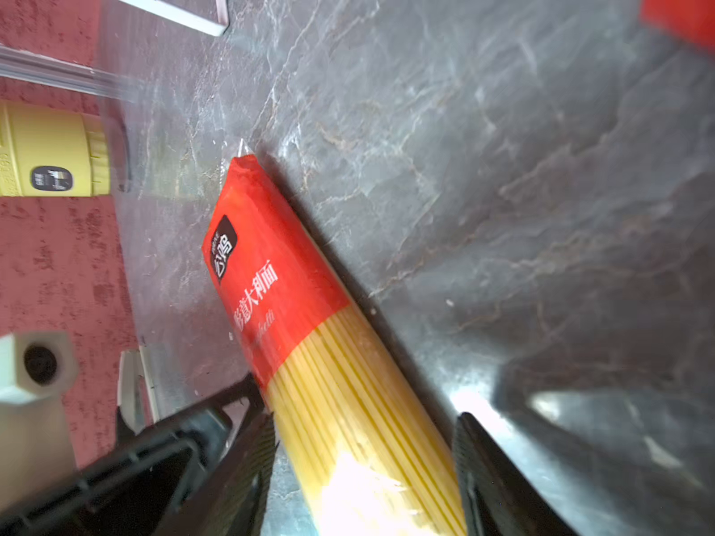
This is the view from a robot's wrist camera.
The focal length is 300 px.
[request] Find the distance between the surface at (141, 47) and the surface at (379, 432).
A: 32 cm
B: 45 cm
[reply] B
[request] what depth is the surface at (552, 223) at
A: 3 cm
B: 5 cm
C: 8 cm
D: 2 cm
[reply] C
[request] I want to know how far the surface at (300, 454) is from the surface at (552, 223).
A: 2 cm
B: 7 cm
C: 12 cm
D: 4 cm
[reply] C
